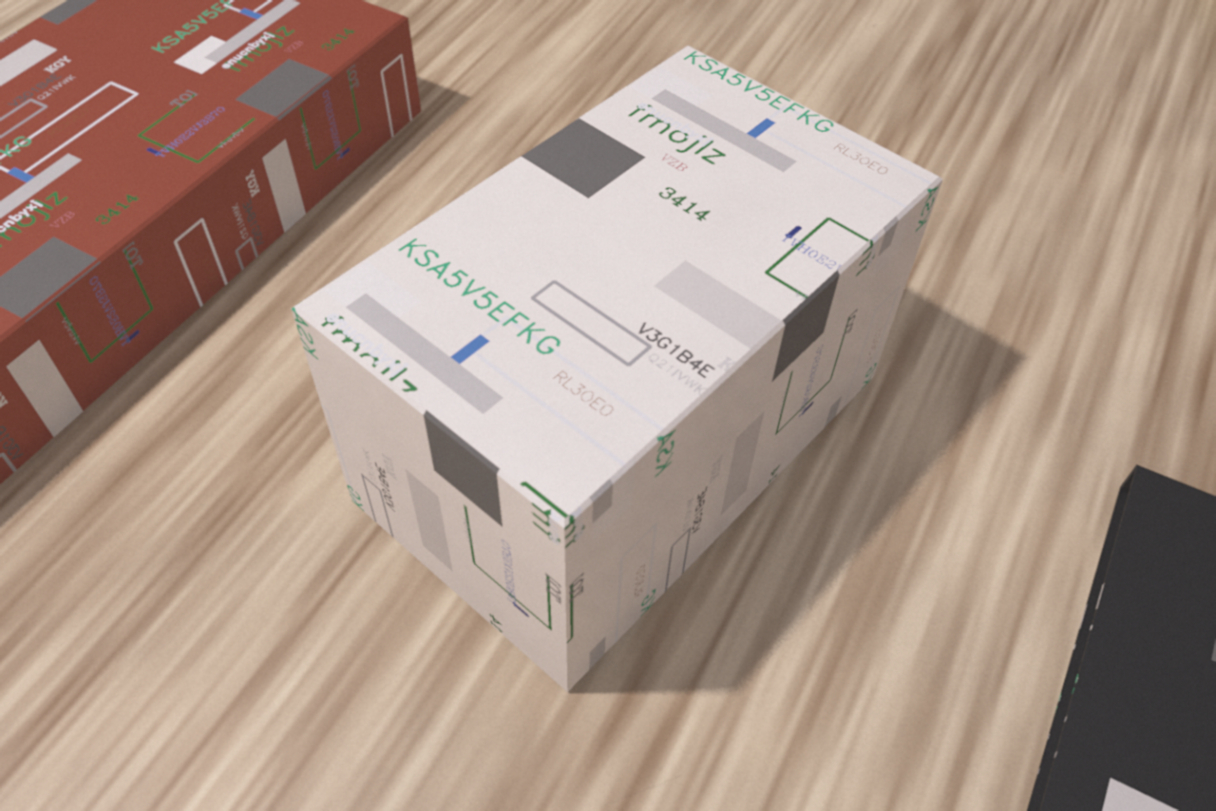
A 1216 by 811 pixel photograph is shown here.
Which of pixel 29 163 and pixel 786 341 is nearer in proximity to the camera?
pixel 786 341

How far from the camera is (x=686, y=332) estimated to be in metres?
0.193

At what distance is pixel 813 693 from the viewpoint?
0.727 feet

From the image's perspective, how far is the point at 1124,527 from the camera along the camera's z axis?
236 millimetres

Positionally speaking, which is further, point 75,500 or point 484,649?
point 75,500

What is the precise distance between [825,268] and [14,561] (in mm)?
189

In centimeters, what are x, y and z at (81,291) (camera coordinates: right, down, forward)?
(-12.3, -2.7, 24.5)

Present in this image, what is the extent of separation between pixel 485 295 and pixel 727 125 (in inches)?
2.82

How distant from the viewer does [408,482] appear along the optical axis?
8.24 inches

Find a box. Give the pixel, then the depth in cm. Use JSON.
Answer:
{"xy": [614, 347], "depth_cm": 19.0}

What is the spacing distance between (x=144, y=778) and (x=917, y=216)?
7.66 inches

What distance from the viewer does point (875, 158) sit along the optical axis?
8.84 inches

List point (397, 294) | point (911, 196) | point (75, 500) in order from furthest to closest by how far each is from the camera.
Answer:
1. point (75, 500)
2. point (911, 196)
3. point (397, 294)

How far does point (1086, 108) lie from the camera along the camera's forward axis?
0.348m

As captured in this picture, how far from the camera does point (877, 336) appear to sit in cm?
25.4

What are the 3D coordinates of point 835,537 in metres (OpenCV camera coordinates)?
(0.053, 0.031, 0.245)

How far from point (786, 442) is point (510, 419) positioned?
86mm

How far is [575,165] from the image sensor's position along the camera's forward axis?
221 millimetres
